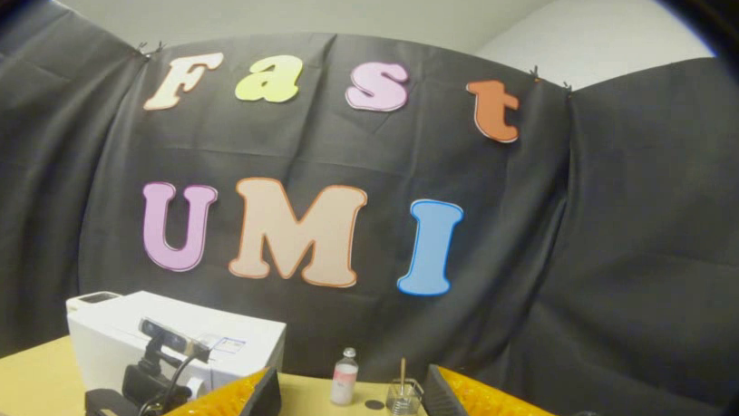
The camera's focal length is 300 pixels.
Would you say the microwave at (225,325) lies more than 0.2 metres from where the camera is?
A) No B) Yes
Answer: B
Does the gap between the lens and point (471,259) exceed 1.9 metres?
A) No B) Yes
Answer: A
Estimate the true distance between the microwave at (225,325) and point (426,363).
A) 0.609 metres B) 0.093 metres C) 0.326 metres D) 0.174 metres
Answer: A
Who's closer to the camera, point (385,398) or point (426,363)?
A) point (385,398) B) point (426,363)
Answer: A
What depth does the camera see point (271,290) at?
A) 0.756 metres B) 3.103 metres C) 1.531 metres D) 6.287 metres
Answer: A
